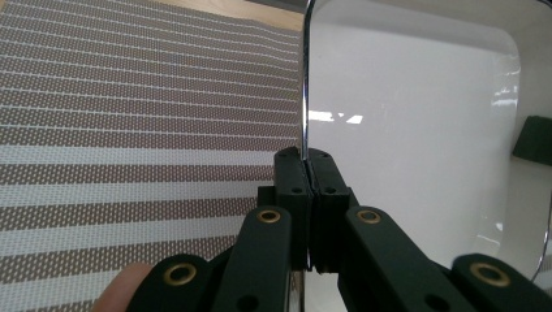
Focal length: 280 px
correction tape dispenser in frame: No
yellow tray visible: No
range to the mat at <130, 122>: 0.18 m
